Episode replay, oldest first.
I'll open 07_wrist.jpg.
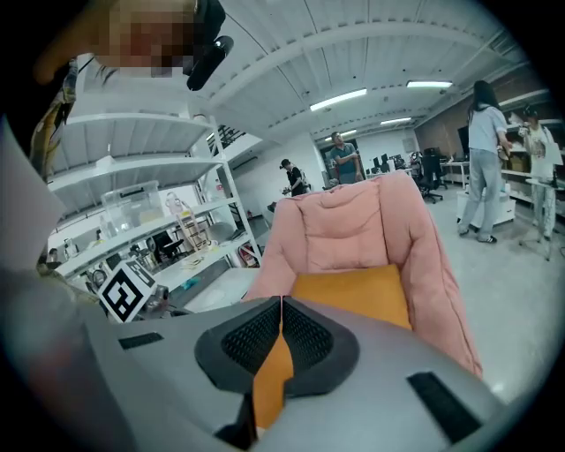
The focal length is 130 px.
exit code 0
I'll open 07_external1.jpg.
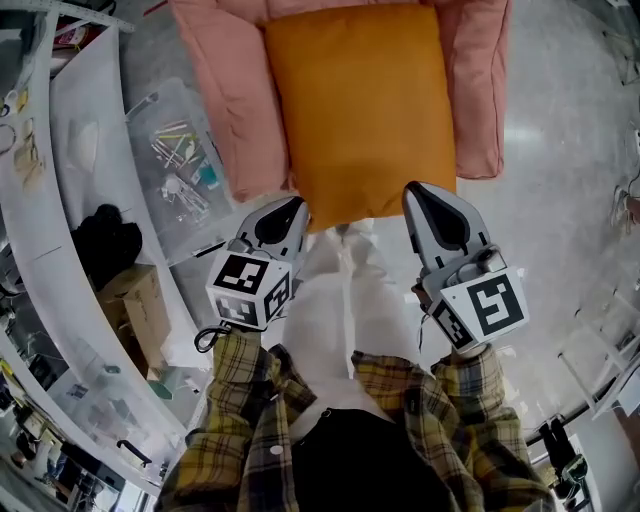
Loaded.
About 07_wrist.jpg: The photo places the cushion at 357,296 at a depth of 33 centimetres.
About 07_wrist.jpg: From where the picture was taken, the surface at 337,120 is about 368 centimetres away.
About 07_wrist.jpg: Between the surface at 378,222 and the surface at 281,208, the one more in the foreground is the surface at 378,222.
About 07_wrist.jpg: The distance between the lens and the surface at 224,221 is 171 centimetres.
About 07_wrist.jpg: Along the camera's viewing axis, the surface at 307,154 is 432 centimetres out.
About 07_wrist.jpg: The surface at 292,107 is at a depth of 256 centimetres.
